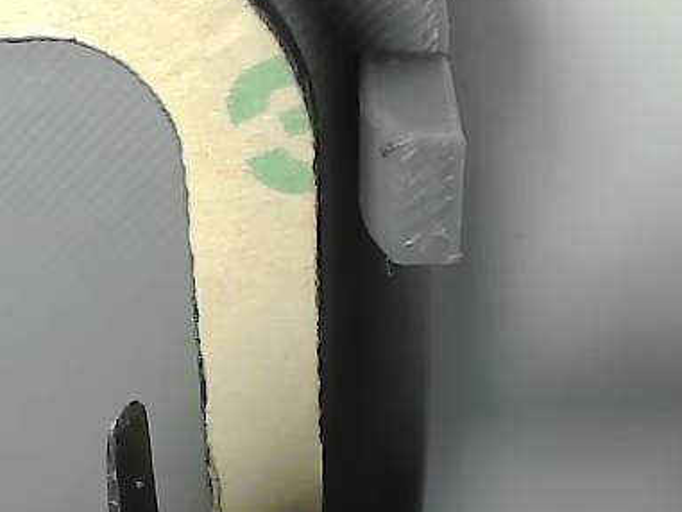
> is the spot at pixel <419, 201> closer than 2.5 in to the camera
no
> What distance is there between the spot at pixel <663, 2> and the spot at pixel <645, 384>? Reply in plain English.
My estimate is 2.6 in.
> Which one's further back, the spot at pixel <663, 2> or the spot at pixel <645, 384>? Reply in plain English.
The spot at pixel <645, 384> lies farther out.
